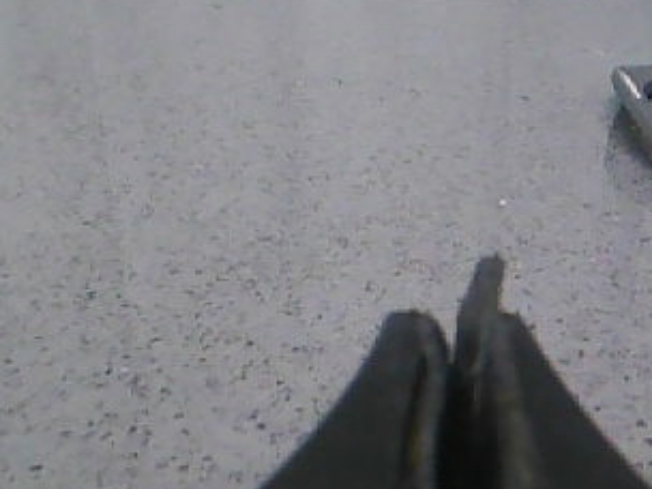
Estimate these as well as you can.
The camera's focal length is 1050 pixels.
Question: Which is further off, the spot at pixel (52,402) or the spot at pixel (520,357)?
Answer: the spot at pixel (52,402)

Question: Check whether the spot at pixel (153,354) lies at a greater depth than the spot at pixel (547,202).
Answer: no

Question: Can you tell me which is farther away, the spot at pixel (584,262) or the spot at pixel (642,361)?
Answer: the spot at pixel (584,262)

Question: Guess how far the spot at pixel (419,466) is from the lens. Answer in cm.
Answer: 9.2 cm

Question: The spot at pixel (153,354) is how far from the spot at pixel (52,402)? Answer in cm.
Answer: 3.1 cm

